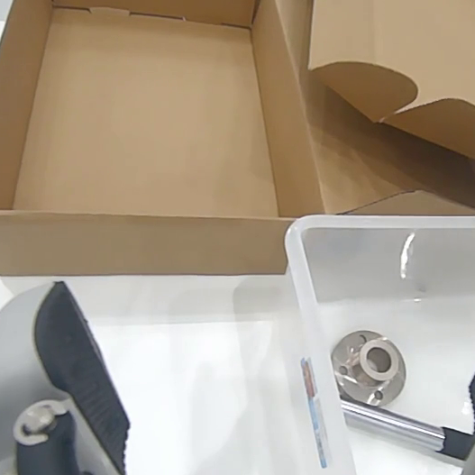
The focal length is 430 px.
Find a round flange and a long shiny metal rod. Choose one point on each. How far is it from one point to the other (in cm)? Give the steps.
Round flange: at (367, 363), depth ≈ 31.6 cm
Long shiny metal rod: at (383, 423), depth ≈ 30.1 cm
Difference across the image ≈ 4.0 cm
Depth difference = 31.6 - 30.1 = 1.5 cm
Total distance = √(difference across the image² + depth difference²) = √(4.0² + 1.5²) = 4.3 cm
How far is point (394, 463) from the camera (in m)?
0.302
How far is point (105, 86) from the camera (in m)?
0.393
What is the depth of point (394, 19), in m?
0.385
